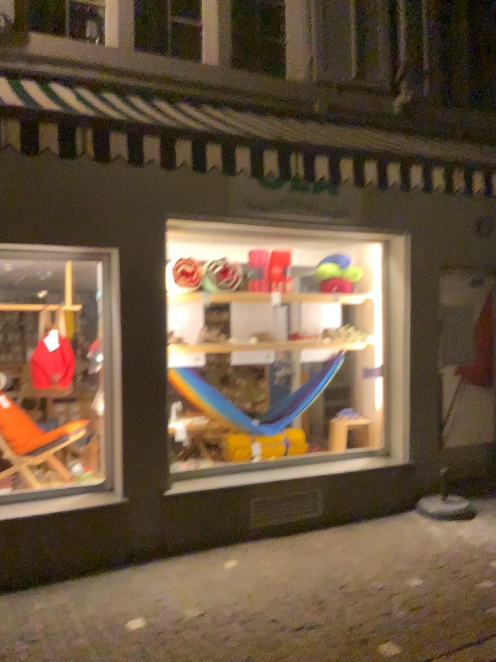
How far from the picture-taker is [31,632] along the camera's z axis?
140 inches

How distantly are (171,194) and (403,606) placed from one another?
3125 mm

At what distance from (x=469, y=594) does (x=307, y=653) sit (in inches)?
46.7

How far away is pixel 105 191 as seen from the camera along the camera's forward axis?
14.6 feet

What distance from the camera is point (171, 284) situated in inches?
181

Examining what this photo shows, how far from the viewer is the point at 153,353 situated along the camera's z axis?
186 inches

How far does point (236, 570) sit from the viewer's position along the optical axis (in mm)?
4293

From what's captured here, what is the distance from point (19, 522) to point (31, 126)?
8.27 feet

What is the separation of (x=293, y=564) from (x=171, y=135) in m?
2.89

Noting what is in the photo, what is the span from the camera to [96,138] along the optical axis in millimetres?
3102

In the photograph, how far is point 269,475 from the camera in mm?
4971

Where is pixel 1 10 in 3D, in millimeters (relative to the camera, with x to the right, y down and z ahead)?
(-1563, -2032, 4063)

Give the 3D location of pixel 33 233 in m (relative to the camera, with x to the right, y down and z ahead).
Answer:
(-1.43, -0.65, 4.28)

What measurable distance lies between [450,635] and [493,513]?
172cm

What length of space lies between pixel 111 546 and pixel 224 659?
4.82 feet

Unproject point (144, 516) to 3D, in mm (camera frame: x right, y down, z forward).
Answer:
(-738, 1321, 4568)

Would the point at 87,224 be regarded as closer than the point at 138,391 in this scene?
Yes

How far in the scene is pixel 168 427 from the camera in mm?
4652

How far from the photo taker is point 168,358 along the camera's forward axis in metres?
4.62
